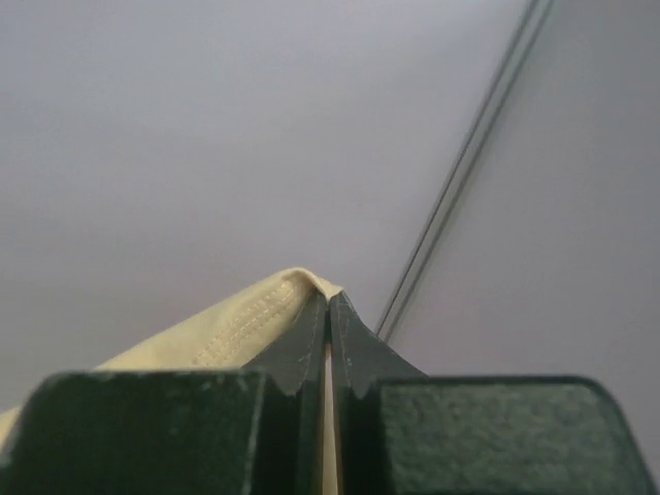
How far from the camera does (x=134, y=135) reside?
545 millimetres

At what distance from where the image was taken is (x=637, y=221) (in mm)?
412

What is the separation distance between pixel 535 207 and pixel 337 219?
295 millimetres

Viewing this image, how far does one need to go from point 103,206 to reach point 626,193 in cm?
66.6

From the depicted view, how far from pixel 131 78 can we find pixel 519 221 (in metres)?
0.55

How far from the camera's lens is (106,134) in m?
0.54

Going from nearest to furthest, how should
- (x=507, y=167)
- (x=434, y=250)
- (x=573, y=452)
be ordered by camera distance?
(x=573, y=452), (x=507, y=167), (x=434, y=250)

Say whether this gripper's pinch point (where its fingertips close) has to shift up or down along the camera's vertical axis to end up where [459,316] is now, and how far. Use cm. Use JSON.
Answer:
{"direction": "down", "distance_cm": 8.1}

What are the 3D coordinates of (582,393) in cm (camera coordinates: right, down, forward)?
(2.1, 1.2, 3.3)

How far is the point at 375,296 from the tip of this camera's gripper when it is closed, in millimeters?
620

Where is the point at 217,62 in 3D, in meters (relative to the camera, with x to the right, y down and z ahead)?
(-0.150, -0.250, 0.525)

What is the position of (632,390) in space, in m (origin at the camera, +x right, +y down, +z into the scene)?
(0.289, 0.131, 0.381)

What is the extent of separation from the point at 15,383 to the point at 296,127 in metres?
0.65

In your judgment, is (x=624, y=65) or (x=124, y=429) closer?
(x=124, y=429)

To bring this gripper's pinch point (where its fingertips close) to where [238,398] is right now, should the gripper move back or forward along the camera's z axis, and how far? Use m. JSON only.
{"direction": "back", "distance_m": 0.116}

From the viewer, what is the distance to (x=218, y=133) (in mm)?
566

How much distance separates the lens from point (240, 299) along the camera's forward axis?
0.16m

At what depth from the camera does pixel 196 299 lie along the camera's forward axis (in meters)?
0.68

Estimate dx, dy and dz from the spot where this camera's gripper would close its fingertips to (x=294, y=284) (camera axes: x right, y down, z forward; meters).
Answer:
(-0.013, -0.006, 0.004)

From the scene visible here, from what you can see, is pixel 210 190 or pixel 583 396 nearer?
pixel 583 396

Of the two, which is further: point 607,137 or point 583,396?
point 607,137

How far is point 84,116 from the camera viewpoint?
52.3cm

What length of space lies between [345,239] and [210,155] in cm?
25.7

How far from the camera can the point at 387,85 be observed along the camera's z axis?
58.5cm

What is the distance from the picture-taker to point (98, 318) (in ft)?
2.17

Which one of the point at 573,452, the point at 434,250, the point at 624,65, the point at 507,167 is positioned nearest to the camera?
the point at 573,452

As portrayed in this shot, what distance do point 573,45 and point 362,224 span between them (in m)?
0.38
